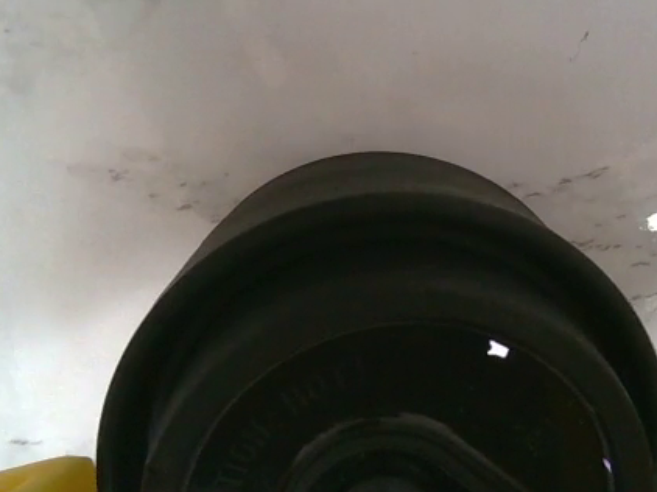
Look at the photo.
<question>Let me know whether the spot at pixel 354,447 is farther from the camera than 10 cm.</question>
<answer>No.</answer>
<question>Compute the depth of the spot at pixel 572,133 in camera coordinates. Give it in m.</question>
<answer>0.12 m.</answer>
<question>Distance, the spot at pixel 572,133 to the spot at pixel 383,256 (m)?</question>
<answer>0.06 m.</answer>
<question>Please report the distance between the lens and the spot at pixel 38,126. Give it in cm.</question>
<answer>13 cm.</answer>
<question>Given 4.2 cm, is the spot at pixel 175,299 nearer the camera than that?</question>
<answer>No.</answer>
